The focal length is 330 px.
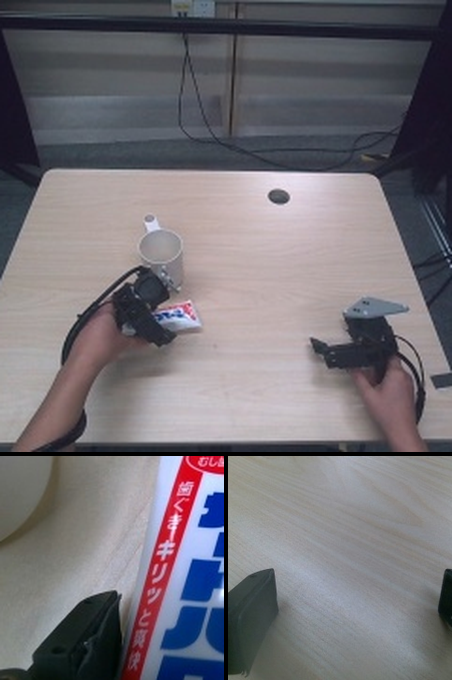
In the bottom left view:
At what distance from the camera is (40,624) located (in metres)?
0.124

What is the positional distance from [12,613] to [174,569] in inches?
2.77

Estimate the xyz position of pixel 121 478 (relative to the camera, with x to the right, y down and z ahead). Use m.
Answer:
(0.004, -0.032, 0.124)

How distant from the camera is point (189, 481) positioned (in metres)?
0.084

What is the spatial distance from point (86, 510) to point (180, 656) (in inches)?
2.80

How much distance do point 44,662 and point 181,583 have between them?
0.034 m

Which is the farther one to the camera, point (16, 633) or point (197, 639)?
point (16, 633)

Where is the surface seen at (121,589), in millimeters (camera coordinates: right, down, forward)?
(4, 8, 120)

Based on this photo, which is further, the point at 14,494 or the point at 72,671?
the point at 14,494

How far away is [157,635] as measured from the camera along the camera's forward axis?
7.6 centimetres

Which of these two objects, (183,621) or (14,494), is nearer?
(183,621)

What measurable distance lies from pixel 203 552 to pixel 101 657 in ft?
0.114

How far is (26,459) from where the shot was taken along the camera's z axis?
4.25 inches

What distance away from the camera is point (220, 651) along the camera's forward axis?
69mm

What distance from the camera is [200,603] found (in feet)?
0.241

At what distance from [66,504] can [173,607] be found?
0.220 ft

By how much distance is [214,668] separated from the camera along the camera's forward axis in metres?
0.068

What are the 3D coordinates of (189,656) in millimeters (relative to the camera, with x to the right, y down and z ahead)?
(17, 20, 71)

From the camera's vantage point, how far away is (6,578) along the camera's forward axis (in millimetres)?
128

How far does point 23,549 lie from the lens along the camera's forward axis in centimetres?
12.8

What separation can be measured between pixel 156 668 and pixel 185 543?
0.030m
